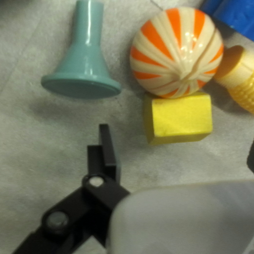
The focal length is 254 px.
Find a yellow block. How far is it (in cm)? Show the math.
Pixel: (180, 122)
Edge pixels: (143, 119), (211, 115)
Size in pixels = √((211 - 143)² + (119 - 115)²) = 68 px
True size ≈ 4.7 cm
Depth = focal length · true size / size in pixels = 254 · 4.7 / 68 = 17.6 cm
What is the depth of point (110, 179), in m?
0.109
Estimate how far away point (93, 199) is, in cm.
10.2
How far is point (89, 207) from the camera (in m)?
0.103
